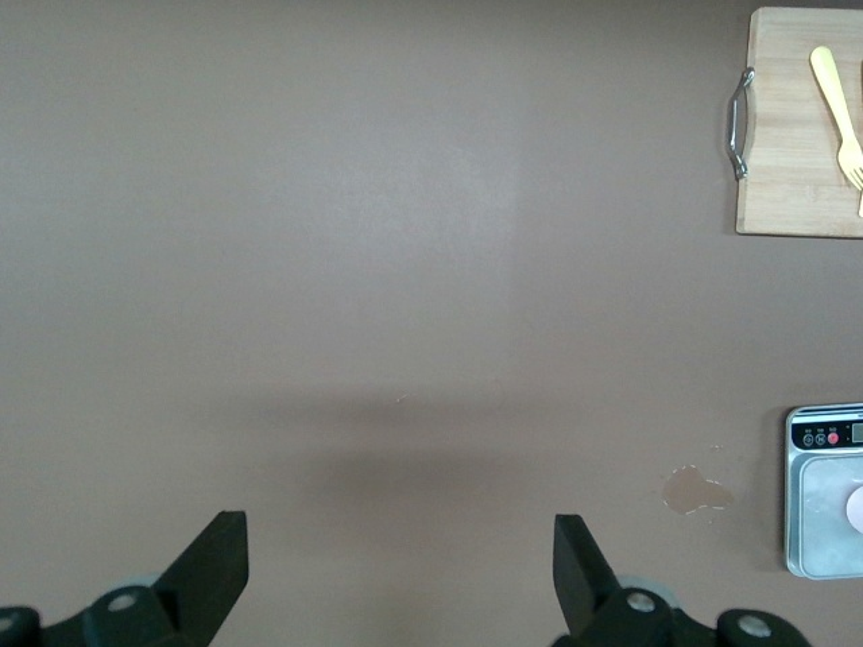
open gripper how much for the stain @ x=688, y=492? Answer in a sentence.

The breadth of the stain @ x=688, y=492 is about 6.8 cm.

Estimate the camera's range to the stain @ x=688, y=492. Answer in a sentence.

The distance between the lens and the stain @ x=688, y=492 is 61.7 cm.

